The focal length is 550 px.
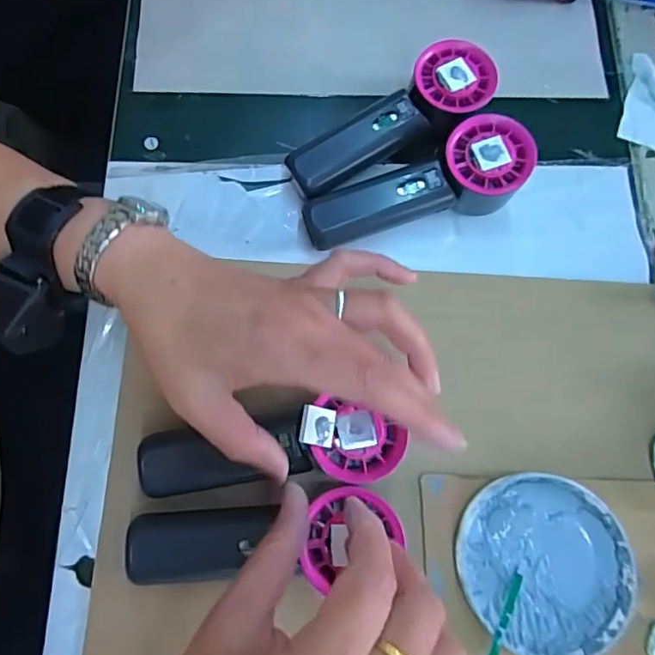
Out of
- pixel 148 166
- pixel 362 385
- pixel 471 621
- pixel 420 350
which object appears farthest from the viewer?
pixel 148 166

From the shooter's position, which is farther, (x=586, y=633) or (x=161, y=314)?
(x=586, y=633)

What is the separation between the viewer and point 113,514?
35.5cm

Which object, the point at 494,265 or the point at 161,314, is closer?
the point at 161,314

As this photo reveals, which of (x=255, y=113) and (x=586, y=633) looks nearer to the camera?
(x=586, y=633)

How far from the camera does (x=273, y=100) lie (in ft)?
1.365

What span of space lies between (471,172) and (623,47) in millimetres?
217

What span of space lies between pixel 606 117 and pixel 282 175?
0.866ft

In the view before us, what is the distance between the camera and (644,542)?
38.3cm

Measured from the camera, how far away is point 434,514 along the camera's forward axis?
0.370 m

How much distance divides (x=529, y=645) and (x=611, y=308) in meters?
0.221

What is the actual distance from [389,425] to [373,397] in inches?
3.40

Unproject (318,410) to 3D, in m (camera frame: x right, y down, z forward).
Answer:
(-0.006, 0.045, 0.316)

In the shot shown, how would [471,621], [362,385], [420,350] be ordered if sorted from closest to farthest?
[362,385]
[420,350]
[471,621]

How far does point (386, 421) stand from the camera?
33.2 cm

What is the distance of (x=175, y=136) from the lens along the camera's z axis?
403 millimetres

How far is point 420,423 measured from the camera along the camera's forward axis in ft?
0.837

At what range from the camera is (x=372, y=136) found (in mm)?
379

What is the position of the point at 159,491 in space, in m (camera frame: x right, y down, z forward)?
(-0.101, 0.096, 0.335)

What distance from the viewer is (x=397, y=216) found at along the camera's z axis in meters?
0.383

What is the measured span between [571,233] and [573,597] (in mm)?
238

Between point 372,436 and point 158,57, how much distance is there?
0.334 m

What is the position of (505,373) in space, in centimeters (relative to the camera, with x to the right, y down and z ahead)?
(11.9, 2.9, 39.2)
